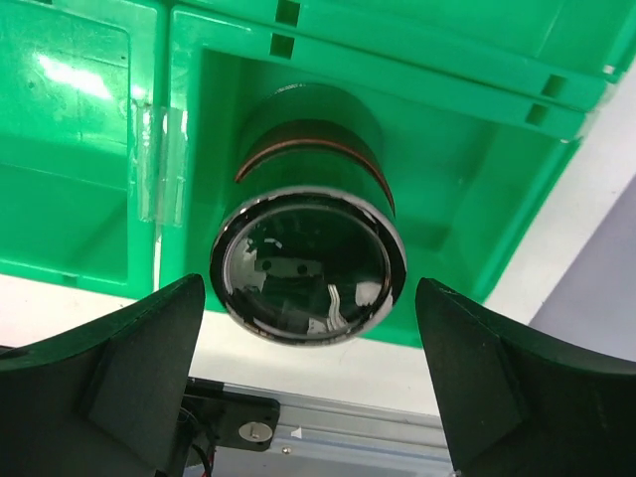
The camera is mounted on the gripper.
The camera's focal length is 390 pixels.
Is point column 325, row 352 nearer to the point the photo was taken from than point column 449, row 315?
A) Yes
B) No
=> B) No
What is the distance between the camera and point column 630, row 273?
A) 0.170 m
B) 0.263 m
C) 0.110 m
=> B) 0.263 m
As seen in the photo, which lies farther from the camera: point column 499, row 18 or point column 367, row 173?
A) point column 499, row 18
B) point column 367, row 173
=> A) point column 499, row 18
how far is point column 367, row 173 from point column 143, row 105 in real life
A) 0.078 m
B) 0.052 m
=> A) 0.078 m
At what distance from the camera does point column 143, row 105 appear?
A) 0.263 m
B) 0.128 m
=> B) 0.128 m
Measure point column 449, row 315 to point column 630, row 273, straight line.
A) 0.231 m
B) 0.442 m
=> A) 0.231 m
